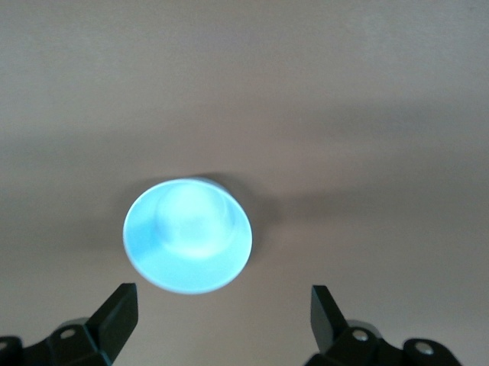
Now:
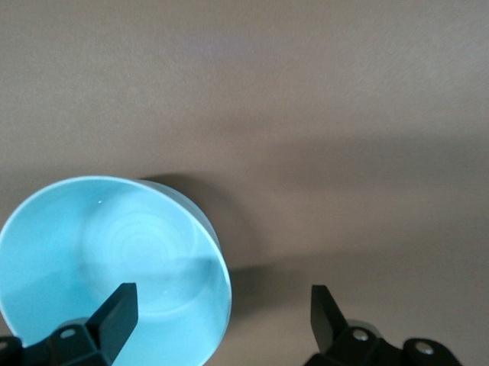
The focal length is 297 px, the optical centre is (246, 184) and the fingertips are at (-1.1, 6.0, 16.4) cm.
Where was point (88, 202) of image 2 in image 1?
[160, 193]
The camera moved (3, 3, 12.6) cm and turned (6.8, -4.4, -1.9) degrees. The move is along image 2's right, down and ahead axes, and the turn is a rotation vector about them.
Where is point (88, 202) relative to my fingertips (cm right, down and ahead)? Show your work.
Match in image 1: (160, 193)
Lens distortion: small
Corrected for the turn = (160, 193) rotated by (-6.8, 4.4, 1.9) degrees = (183, 226)
Parallax in x = 183 - 88 = 95 px
Pixels from centre = 183 - 246 = -63 px
Depth = (focal length · move right - pixels from centre · move ahead) / parallax = (297 · 3 - (-63) · 12.6) / 95 = (891 - (-793.8)) / 95 = 1684.8 / 95 = 17.7 cm
Right of the camera = (x - centre x) · depth / focal length = (88 - 246) · 17.7 / 297 = -9.4 cm
Down from the camera = (y - centre y) · depth / focal length = (202 - 184) · 17.7 / 297 = 1.1 cm
Offset = (right, down, depth) - fingertips = (-9.4, 1.1, 17.7) - (-1.1, 6.0, 16.4) = (-8.3, -4.9, 1.3) cm
If I closed now, would that point be between the fingertips? no
